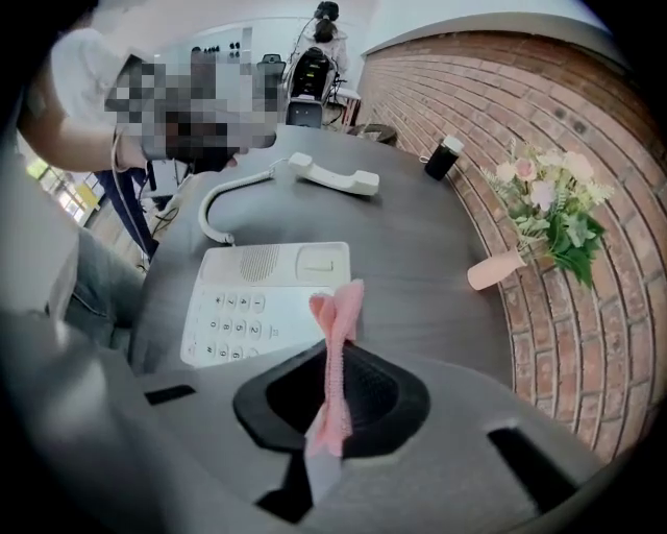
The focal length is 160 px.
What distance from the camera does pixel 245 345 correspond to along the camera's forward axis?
139 mm

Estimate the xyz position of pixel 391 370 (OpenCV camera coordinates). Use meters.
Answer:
(0.026, 0.050, 0.062)

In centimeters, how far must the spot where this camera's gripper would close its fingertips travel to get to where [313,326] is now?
4.4

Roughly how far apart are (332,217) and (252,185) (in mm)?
194

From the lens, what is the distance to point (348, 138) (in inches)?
19.21

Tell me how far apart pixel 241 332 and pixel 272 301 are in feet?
0.159

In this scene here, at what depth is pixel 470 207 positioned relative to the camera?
0.432 metres

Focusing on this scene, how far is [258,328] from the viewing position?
0.484ft

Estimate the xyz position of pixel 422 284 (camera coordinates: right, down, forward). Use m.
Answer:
(0.164, 0.041, 0.271)

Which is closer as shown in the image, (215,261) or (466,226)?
(215,261)

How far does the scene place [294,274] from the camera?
0.174 metres

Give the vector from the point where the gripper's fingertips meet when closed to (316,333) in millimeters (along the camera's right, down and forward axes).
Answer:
(-12, 16, 37)

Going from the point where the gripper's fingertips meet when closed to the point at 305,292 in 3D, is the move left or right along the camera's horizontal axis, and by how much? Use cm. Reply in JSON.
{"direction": "left", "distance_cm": 2.5}

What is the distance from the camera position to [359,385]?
0.076m

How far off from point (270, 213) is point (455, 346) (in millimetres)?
428

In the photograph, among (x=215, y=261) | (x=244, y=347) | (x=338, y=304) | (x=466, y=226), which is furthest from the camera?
(x=466, y=226)

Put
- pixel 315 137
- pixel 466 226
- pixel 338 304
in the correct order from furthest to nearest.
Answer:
1. pixel 315 137
2. pixel 466 226
3. pixel 338 304

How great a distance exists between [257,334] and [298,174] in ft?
1.122

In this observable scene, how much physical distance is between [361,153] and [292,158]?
263 millimetres

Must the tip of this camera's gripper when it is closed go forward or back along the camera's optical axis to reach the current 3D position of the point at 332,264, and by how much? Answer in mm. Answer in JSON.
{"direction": "forward", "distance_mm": 72}

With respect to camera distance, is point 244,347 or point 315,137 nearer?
point 244,347

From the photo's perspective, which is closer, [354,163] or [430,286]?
[430,286]

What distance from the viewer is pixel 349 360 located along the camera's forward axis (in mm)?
87

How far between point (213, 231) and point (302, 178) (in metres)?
0.222

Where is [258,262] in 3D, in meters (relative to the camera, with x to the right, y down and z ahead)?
(-0.095, 0.000, 0.182)

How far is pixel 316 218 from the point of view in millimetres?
287

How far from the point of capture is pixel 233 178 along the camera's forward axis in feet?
0.980
